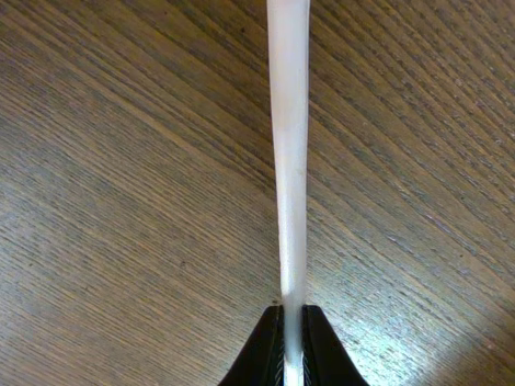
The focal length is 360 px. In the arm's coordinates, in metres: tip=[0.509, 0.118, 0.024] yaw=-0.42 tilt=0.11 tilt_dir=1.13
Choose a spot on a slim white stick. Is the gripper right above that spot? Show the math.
Slim white stick: at (287, 25)
Going straight down, the gripper lands at: (294, 270)
Gap right in the image ≈ -0.003 m
Gap up in the image ≈ 0.075 m
Image right, in the arm's axes = (cos(yaw), sin(yaw)) = (cos(-0.42), sin(-0.42)) = (0.913, -0.408)
Image up, in the arm's axes = (-sin(yaw), cos(yaw)) = (0.408, 0.913)
Move = gap right × image right + gap up × image up = -0.003 × (0.913, -0.408) + 0.075 × (0.408, 0.913) = (0.028, 0.070) m
Goal = tip + move = (0.509, 0.118) + (0.028, 0.070) = (0.537, 0.188) m
Distance to move = √(0.028² + 0.070²) = 0.075 m
Lined up (within 0.02 m)? 0.075 ≥ 0.02, so no
